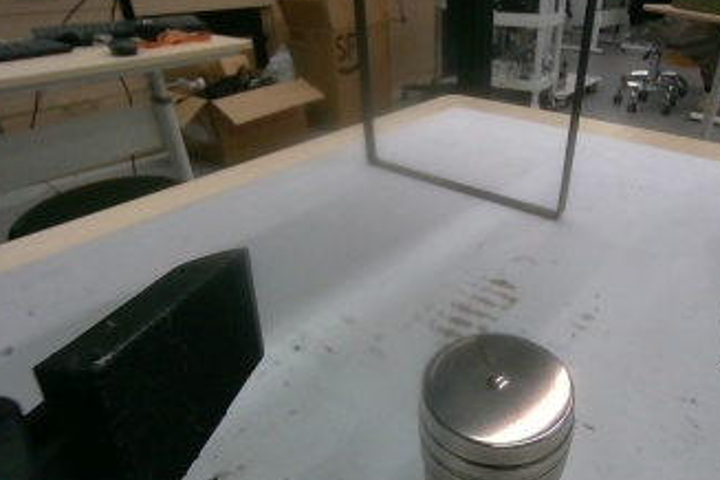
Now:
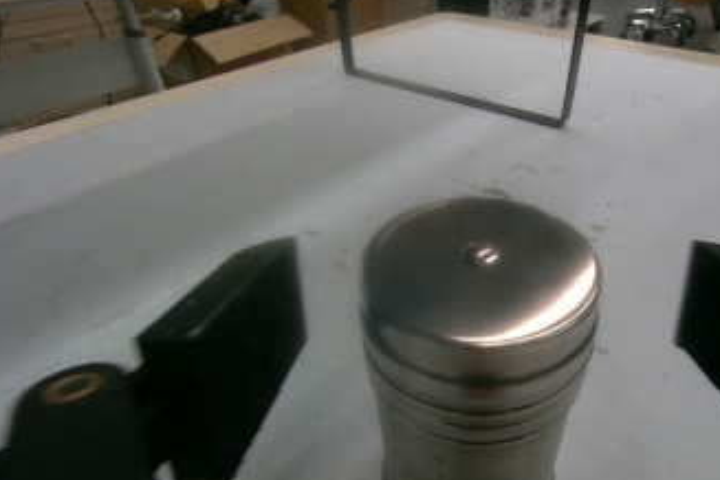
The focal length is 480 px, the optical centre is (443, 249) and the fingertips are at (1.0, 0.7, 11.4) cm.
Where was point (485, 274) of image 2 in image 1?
[500, 395]
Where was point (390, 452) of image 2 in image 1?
out of view
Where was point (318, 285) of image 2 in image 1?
[358, 368]
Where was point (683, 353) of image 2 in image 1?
[654, 430]
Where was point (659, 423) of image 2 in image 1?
out of view
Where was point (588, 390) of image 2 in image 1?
[576, 461]
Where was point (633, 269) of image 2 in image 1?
[615, 355]
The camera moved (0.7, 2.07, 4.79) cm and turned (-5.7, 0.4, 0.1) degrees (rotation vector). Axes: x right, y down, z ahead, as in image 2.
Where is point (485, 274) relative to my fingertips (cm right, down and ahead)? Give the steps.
Same point in image 1: (500, 395)
Lens distortion: small
Without the rotation = (500, 395) rotated by (5.7, -0.4, -0.1) degrees = (495, 344)
Disparity in y = 344 - 274 = 70 px
Pixels from centre = 344 - 249 = 95 px
Depth = (focal length * move down - pixels from centre * move ahead) / disparity = (480 * 2.07 - 95 * 4.79) / 70 = (993.6 - 455.05) / 70 = 538.55 / 70 = 7.7 cm
Right of the camera = (x - centre x) * depth / focal length = (485 - 443) * 7.7 / 480 = 0.7 cm
Down from the camera = (y - centre y) * depth / focal length = (274 - 249) * 7.7 / 480 = 0.4 cm
Offset = (right, down, depth) - fingertips = (0.7, 0.4, 7.7) - (1.0, 0.7, 11.4) = (-0.3, -0.3, -3.7) cm
Is that point where the fingertips would close? maybe
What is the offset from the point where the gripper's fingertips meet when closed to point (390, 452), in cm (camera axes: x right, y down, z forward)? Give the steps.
Same point in image 1: out of view, so can't triangulate
Depth by eye: about 9.7 cm
Right of the camera = (x - centre x) * depth / focal length = (390 - 443) * 9.7 / 480 = -1.1 cm
Down from the camera = (y - centre y) * depth / focal length = (452 - 249) * 9.7 / 480 = 4.1 cm
Offset = (right, down, depth) - fingertips = (-1.1, 4.1, 9.7) - (1.0, 0.7, 11.4) = (-2.1, 3.4, -1.7) cm
Is that point where the fingertips would close? no
